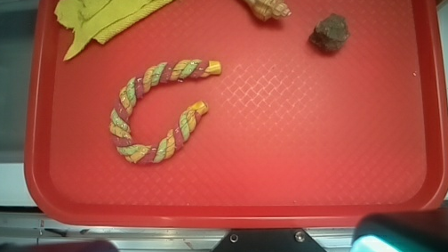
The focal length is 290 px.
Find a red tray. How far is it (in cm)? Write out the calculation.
Location: (310, 139)
Endpoints: (31, 78), (443, 78)
Size in the image = 443 - 31 = 412 px
Actual size ~ 42.8 cm
Distance = focal length * actual size / size in the image = 290 * 42.8 / 412 = 30.1 cm
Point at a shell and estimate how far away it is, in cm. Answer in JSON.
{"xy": [268, 5], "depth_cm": 29.4}
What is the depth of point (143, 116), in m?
0.300
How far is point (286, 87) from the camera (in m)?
0.305
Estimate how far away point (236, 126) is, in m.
0.300
